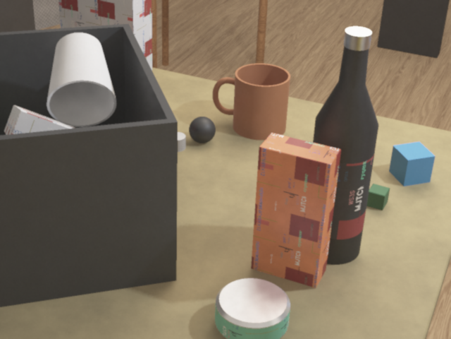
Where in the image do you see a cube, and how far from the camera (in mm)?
(411,164), 1189 mm

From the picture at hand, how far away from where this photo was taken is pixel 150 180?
913 mm

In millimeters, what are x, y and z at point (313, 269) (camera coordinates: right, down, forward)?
(106, 121, 982)

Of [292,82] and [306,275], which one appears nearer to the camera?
[306,275]

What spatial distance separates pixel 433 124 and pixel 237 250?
2.04 meters

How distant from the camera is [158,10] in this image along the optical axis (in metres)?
3.83

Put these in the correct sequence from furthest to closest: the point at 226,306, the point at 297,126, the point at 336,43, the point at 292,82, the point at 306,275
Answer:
the point at 336,43, the point at 292,82, the point at 297,126, the point at 306,275, the point at 226,306

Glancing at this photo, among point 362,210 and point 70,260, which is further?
point 362,210

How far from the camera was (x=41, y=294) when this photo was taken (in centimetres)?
95.1

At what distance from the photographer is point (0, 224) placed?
88.8 centimetres

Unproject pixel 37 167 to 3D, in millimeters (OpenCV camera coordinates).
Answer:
(-201, -2, 865)

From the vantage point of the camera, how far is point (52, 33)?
1.10 metres

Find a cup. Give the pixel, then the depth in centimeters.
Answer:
(80, 97), 106.9 centimeters

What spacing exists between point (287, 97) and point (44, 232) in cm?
52.9

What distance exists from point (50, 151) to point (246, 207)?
1.191 feet

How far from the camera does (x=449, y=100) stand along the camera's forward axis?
10.211 ft

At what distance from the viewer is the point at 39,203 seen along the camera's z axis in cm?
88.8

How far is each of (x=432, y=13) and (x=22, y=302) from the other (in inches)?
109.68

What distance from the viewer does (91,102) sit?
1.06 meters
